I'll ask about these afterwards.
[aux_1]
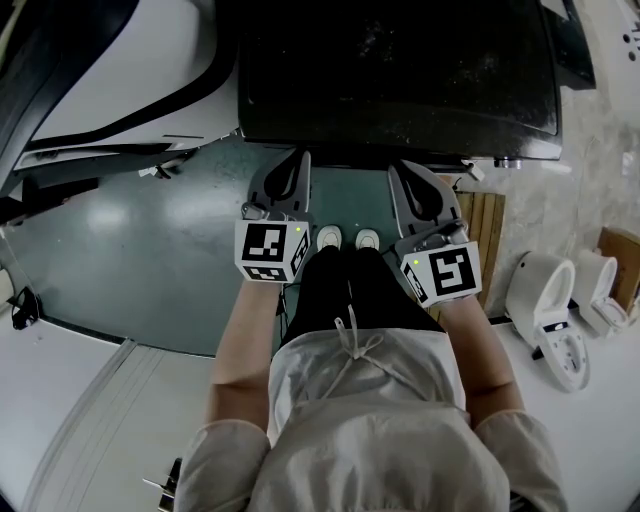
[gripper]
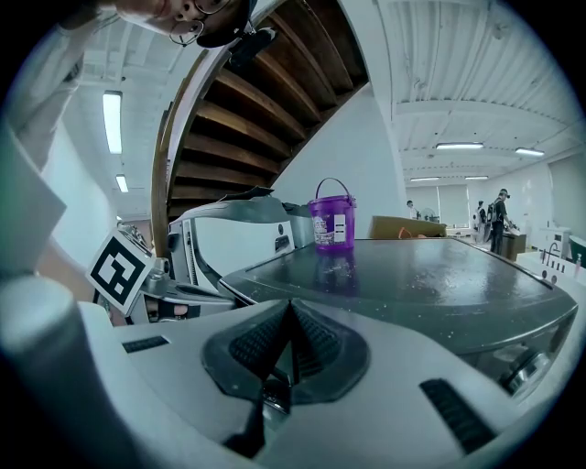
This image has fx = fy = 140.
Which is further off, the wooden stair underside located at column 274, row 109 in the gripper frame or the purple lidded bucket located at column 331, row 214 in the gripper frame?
The wooden stair underside

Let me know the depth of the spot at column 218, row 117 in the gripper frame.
814 mm

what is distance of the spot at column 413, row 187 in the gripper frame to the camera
4062 mm

